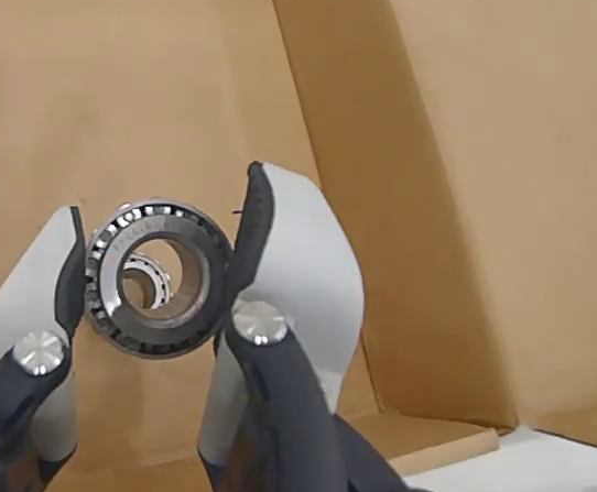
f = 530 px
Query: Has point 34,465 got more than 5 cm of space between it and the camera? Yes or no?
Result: Yes.
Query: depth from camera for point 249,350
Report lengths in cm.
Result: Approximately 8.5 cm.
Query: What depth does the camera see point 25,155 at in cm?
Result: Approximately 21.4 cm.
